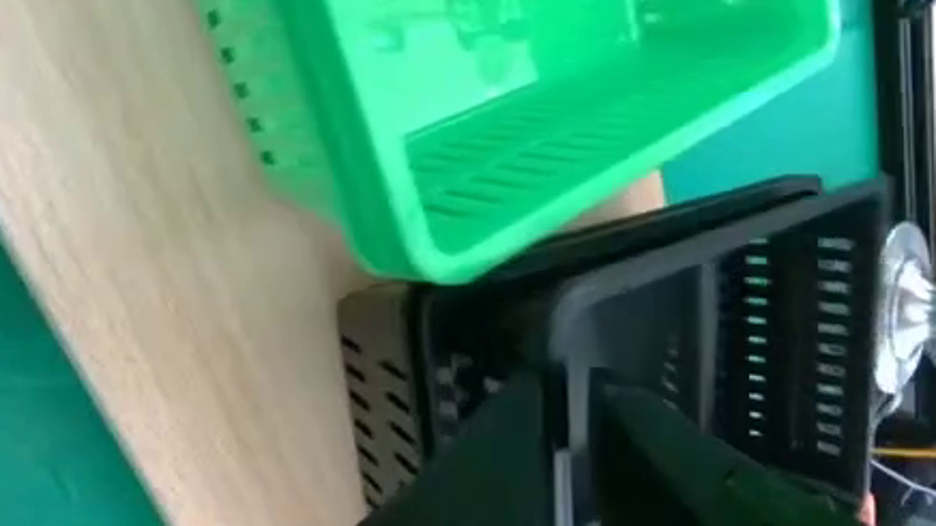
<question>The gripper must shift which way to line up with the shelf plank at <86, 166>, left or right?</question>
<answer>The answer is left.</answer>
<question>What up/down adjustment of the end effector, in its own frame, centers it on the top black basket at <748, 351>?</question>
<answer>Shift 5 centimeters down.</answer>
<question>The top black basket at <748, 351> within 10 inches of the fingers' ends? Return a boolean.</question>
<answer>true</answer>
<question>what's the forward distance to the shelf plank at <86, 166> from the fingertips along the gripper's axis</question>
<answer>Looks like 4 centimeters.</answer>
